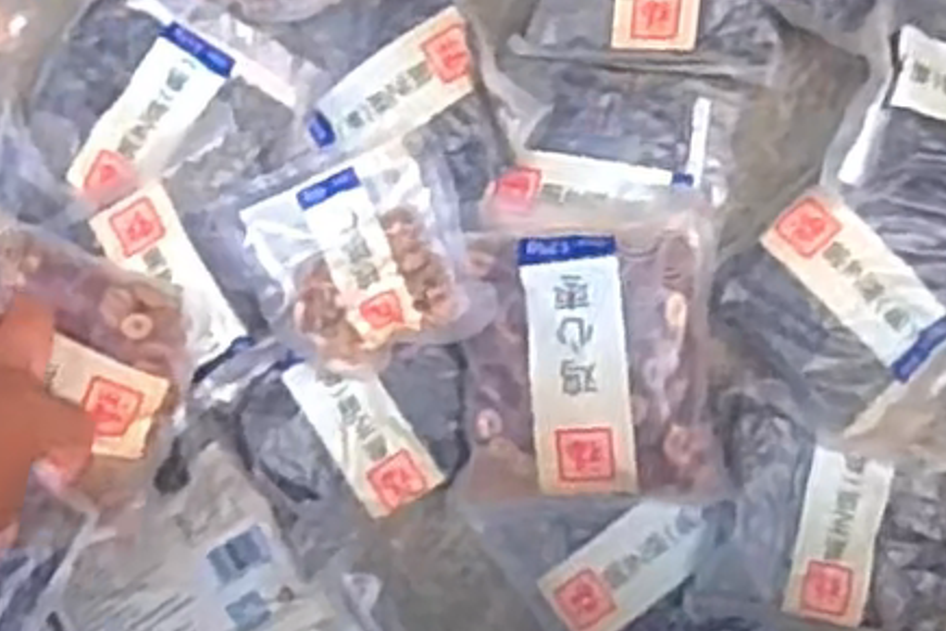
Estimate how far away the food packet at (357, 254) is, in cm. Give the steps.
Edge pixels: (264, 311), (466, 235)
Actual size: about 11.4 cm
Size in the image = sqrt((466 - 264)^2 + (311 - 235)^2) = 216 px
Focal length: about 1370 px
Depth = focal length * actual size / size in the image = 1370 * 11.4 / 216 = 72.3 cm
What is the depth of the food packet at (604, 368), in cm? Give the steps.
Edge pixels: (589, 201), (589, 496)
Actual size: about 15.2 cm
Size in the image = 496 - 201 = 295 px
Depth = focal length * actual size / size in the image = 1370 * 15.2 / 295 = 70.6 cm
